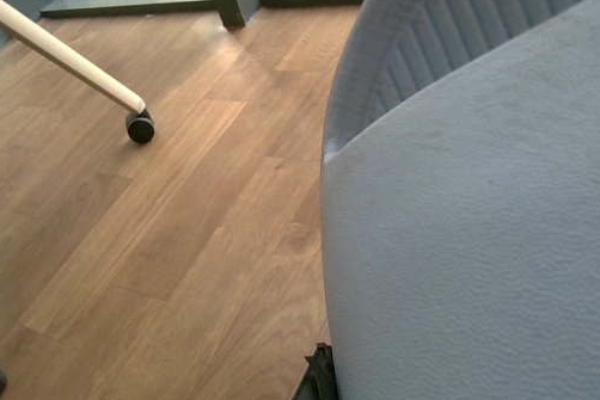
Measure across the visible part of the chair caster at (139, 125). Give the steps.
Real size ≈ 6.2 cm
Edges: (137, 113), (143, 143)
Size in the image = √((143 - 137)² + (143 - 113)²) = 31 px
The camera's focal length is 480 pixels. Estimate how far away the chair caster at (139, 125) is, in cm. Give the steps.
Distance from the camera = focal length · real size / size in the image = 480 · 6.2 / 31 = 96.0 cm
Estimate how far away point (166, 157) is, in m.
0.913
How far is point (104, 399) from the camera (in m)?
0.621
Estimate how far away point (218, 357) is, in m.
0.614
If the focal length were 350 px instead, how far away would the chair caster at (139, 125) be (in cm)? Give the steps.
Distance from the camera = focal length · real size / size in the image = 350 · 6.2 / 31 = 70.0 cm
